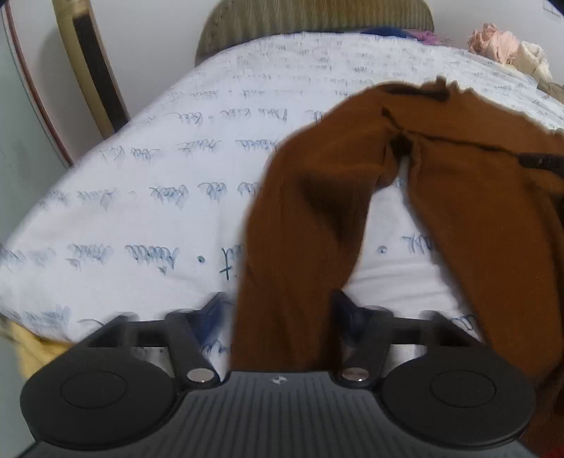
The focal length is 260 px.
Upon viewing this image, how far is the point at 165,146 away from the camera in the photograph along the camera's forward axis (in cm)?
25.3

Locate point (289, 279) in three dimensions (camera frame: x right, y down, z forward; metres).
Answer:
(0.006, 0.025, 0.142)

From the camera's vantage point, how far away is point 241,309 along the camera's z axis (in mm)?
133

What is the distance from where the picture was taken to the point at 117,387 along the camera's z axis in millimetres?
48

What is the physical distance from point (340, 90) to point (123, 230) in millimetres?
337

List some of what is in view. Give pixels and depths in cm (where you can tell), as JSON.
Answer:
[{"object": "brown sweater", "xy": [486, 197], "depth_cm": 17.4}, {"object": "yellow cloth", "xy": [31, 352]}, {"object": "gold tower appliance", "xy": [91, 67], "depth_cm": 57.8}, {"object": "bed cover", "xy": [141, 197], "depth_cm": 20.5}]

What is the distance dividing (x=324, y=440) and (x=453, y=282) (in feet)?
0.470

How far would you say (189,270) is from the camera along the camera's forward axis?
0.533 feet

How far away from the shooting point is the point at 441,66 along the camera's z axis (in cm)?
47.3

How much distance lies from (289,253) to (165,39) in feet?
3.943

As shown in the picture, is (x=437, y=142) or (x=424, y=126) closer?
(x=437, y=142)

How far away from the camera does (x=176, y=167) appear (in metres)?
0.231

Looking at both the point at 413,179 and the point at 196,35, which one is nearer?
the point at 413,179

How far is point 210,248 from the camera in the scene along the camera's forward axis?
17.4cm

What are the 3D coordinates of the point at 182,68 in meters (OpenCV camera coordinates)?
(-0.438, -0.752, 0.969)

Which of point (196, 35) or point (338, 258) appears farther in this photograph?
point (196, 35)

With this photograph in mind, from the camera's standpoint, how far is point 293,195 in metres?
0.172

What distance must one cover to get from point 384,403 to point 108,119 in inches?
40.83
